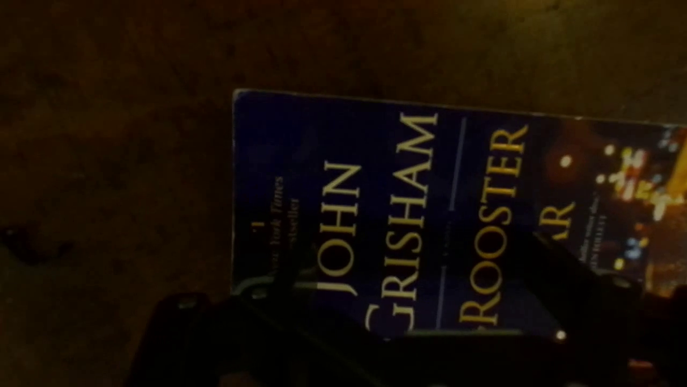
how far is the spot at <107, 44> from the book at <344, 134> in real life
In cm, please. Around 10.2 centimetres, point to point.
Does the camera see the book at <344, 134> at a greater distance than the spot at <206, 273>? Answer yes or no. No
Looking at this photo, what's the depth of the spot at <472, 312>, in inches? The spot at <472, 312> sits about 6.7 inches away.
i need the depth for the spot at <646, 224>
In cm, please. Approximately 17.1 centimetres.
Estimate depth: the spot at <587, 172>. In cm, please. Maybe 16.4 centimetres.
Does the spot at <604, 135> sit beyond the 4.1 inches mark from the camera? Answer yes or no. Yes
